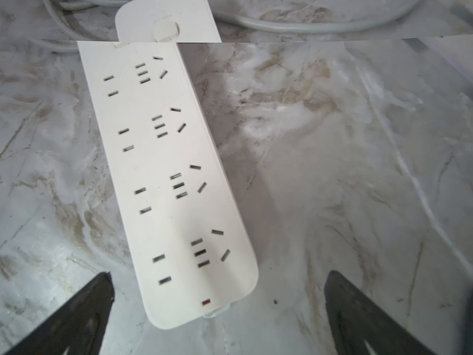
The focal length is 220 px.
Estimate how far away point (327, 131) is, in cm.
16.3
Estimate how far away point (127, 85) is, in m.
0.15
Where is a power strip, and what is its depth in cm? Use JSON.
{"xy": [190, 245], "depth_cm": 12.3}
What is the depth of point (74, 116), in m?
0.20
